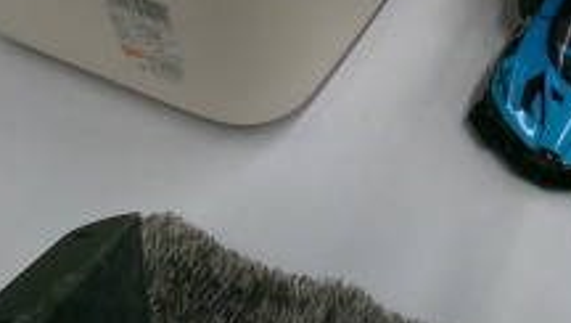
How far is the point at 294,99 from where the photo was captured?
22.9cm

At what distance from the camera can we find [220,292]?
0.586 feet

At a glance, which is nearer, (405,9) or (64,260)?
(64,260)

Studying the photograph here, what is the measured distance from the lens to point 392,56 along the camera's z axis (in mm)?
261

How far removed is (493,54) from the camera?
0.260 meters

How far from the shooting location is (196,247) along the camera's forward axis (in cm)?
18.2

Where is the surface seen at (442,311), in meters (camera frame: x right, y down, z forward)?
(0.053, 0.050, 0.186)

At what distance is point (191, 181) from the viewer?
0.223 metres

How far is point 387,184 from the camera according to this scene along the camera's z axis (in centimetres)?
21.9

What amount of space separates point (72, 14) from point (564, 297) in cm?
20.3

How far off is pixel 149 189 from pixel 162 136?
26 millimetres

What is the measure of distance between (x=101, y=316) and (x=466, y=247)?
0.151 metres

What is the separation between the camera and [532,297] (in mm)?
188

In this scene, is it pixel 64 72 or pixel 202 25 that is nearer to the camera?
pixel 202 25

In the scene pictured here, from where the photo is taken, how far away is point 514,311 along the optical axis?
0.606 ft

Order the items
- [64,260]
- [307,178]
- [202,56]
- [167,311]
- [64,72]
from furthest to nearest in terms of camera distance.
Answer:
[64,72], [307,178], [202,56], [167,311], [64,260]

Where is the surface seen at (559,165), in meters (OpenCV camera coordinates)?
(0.102, 0.001, 0.207)

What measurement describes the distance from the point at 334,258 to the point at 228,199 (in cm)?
4.7

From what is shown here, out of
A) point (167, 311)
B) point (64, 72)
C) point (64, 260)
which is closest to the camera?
point (64, 260)

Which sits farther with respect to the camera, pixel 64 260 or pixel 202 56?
pixel 202 56

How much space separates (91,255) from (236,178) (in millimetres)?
142

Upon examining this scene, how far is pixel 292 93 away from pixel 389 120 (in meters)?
0.044

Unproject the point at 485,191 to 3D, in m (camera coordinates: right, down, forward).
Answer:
(0.076, 0.012, 0.214)
